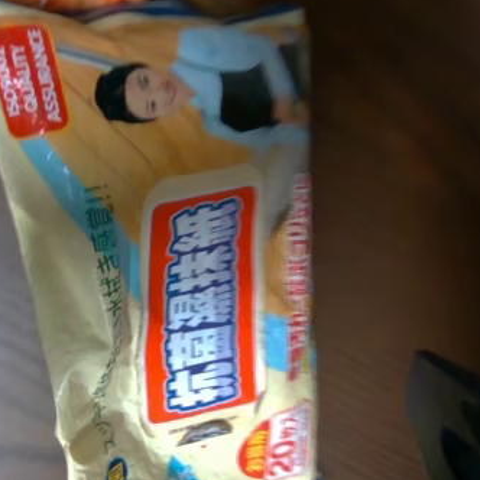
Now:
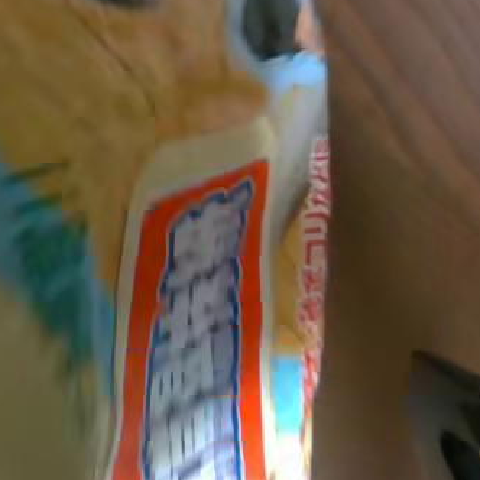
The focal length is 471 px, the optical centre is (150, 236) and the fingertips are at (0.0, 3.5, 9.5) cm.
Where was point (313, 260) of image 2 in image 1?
[297, 253]
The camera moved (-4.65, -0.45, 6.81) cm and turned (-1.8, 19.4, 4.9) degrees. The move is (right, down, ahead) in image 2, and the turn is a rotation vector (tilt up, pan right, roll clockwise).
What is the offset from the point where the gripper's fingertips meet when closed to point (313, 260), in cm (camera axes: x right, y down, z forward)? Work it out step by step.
In image 1: (297, 253)
Lens distortion: small
Corrected for the turn = (297, 253) rotated by (1.8, -19.4, -4.9) degrees = (133, 232)
Parallax in x = 133 - 313 = -180 px
Pixels from centre = 133 - 150 = -17 px
Depth = (focal length * move right - pixels from centre * move ahead) / parallax = (471 * (-4.65) - (-17) * 6.81) / (-180) = (-2190.15 - (-115.77)) / (-180) = -2074.38 / (-180) = 11.5 cm
Right of the camera = (x - centre x) * depth / focal length = (313 - 150) * 11.5 / 471 = 4.0 cm
Down from the camera = (y - centre y) * depth / focal length = (260 - 236) * 11.5 / 471 = 0.6 cm
Offset = (right, down, depth) - fingertips = (4.0, 0.6, 11.5) - (0.0, 3.5, 9.5) = (4.0, -2.9, 2.0) cm
Between the fingers? no
